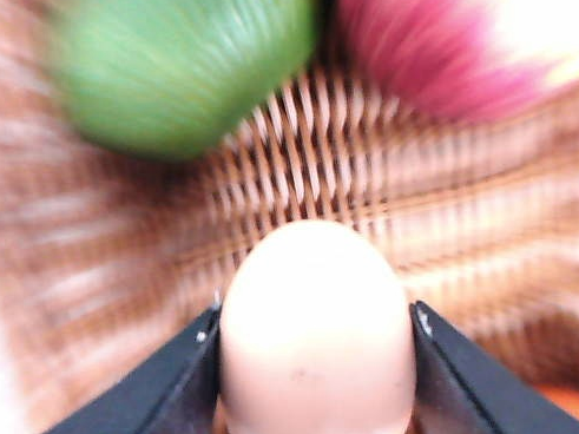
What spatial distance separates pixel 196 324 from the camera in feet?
0.378

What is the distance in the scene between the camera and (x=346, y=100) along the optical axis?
179mm

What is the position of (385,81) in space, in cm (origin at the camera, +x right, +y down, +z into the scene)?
(2.4, -3.5, 13.4)

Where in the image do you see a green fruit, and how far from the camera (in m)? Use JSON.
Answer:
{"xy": [190, 27], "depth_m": 0.127}

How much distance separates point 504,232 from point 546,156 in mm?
29

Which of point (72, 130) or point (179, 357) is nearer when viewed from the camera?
point (179, 357)

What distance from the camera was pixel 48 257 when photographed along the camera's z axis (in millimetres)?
146

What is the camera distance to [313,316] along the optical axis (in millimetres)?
99

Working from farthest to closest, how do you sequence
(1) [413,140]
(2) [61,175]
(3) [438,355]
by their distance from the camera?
(1) [413,140], (2) [61,175], (3) [438,355]

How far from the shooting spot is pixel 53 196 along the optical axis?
0.491 feet

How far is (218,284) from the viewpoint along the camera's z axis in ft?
0.616

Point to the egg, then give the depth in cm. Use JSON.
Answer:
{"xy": [317, 352], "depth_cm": 9.7}

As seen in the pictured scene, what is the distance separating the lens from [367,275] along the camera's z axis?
0.105m

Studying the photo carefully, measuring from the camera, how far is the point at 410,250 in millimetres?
184

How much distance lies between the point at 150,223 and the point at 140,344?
3.9 centimetres

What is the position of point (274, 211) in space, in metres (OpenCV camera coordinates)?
(-0.005, -0.002, 0.185)

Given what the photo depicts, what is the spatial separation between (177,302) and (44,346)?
51 millimetres

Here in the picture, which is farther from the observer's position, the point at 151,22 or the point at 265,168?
the point at 265,168

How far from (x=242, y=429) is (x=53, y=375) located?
6.4 cm
